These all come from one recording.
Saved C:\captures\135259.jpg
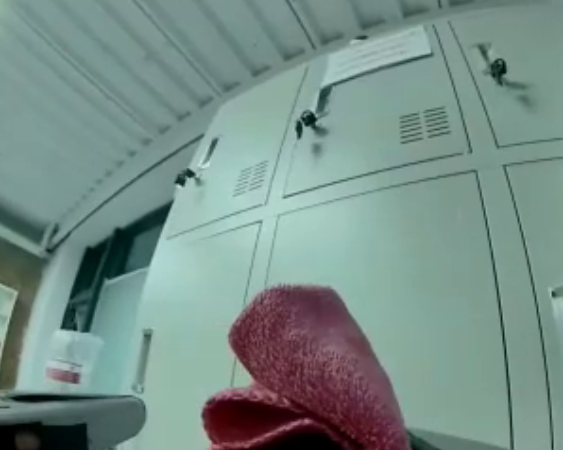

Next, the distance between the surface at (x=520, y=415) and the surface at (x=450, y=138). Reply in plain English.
The estimated distance from the surface at (x=450, y=138) to the surface at (x=520, y=415) is 312 mm.

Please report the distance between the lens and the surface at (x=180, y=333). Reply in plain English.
The range from the camera to the surface at (x=180, y=333) is 418 mm.

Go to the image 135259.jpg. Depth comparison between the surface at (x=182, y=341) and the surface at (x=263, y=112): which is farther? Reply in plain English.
Between the surface at (x=182, y=341) and the surface at (x=263, y=112), the one lying at greater depth is the surface at (x=263, y=112).

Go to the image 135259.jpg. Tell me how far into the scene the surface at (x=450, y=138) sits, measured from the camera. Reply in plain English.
The distance from the camera to the surface at (x=450, y=138) is 311 mm.

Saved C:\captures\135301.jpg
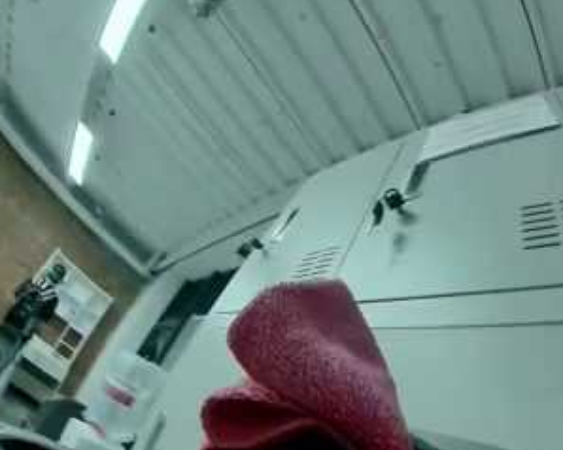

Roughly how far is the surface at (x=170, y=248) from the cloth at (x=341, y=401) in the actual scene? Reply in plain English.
The real-world distance between the surface at (x=170, y=248) and the cloth at (x=341, y=401) is approximately 4882 mm.

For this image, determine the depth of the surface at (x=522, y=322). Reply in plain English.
From the lens, the surface at (x=522, y=322) is about 129 mm away.

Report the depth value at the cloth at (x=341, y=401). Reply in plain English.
The cloth at (x=341, y=401) sits 63 mm from the camera.

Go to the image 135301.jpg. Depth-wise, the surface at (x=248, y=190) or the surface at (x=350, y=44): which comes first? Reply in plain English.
Looking at the surface at (x=248, y=190) and the surface at (x=350, y=44), what sits nearer the lens is the surface at (x=350, y=44).

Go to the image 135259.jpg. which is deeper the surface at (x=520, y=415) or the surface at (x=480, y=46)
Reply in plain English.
Of the surface at (x=520, y=415) and the surface at (x=480, y=46), the one farther from the camera is the surface at (x=480, y=46).

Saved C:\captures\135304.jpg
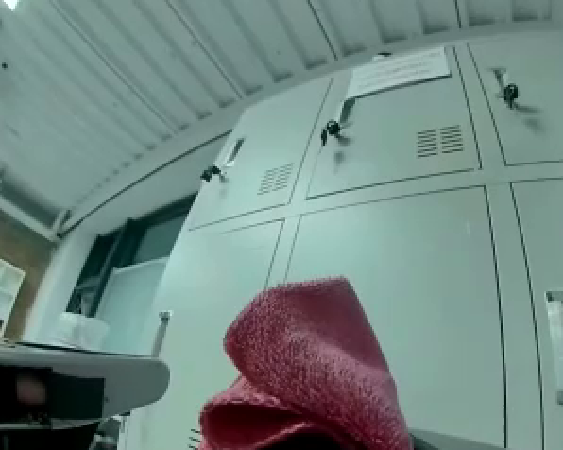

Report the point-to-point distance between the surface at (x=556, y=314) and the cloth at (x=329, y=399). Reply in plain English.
In the real scene, the surface at (x=556, y=314) and the cloth at (x=329, y=399) are separated by 249 mm, point to point.

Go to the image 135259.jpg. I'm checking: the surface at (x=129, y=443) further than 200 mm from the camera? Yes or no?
Yes

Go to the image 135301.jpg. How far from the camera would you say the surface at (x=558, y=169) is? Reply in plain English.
Relative to the camera, the surface at (x=558, y=169) sits at a depth of 205 mm.

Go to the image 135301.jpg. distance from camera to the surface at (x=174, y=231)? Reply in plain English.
The surface at (x=174, y=231) appears at a camera distance of 4112 mm.

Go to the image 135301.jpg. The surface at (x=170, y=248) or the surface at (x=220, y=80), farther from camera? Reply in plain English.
In terms of distance to the camera, between the surface at (x=170, y=248) and the surface at (x=220, y=80) the larger belongs to the surface at (x=170, y=248).

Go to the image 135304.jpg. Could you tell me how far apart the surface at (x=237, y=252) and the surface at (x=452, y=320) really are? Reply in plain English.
A string stretched from the surface at (x=237, y=252) to the surface at (x=452, y=320) would measure 349 mm.

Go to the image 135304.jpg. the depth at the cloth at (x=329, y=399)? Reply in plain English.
The distance from the camera to the cloth at (x=329, y=399) is 64 mm.

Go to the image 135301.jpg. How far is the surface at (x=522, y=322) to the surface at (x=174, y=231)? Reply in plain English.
The distance separating the surface at (x=522, y=322) and the surface at (x=174, y=231) is roughly 4298 mm.

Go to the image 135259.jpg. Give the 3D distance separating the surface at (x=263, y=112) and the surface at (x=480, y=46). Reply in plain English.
As the crow flies, the surface at (x=263, y=112) to the surface at (x=480, y=46) is 444 mm.

